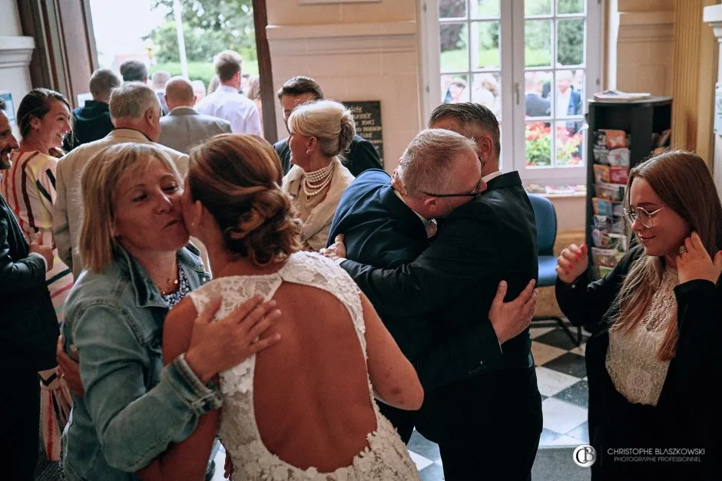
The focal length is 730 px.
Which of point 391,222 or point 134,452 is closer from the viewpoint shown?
point 134,452

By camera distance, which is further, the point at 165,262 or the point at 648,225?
the point at 648,225

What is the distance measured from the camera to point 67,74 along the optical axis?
6.09 metres

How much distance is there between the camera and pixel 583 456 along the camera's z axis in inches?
125

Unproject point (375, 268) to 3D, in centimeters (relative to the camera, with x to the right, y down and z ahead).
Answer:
(4, 8, 208)

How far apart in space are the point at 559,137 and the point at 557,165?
0.23 meters

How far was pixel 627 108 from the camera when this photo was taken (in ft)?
16.2

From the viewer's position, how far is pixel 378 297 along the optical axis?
203cm

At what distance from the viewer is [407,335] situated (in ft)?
7.06

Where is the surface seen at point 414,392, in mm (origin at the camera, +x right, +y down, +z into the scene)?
(124, 353, 1696)

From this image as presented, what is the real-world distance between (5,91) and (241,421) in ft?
15.6

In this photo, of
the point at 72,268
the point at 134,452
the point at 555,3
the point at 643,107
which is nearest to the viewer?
the point at 134,452

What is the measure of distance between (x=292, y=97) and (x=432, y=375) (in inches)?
92.2

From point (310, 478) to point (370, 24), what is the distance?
433 cm

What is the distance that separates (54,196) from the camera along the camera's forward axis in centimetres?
367

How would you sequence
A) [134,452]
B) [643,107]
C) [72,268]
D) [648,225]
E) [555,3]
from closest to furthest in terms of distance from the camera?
1. [134,452]
2. [648,225]
3. [72,268]
4. [643,107]
5. [555,3]

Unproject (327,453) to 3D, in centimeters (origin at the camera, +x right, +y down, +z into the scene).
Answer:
(-7, 45, 153)

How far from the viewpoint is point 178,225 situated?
171 cm

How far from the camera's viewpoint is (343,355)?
60.5 inches

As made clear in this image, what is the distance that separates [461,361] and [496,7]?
4354mm

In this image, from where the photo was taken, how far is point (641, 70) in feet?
17.9

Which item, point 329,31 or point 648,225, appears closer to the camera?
point 648,225

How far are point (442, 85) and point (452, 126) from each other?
368 cm
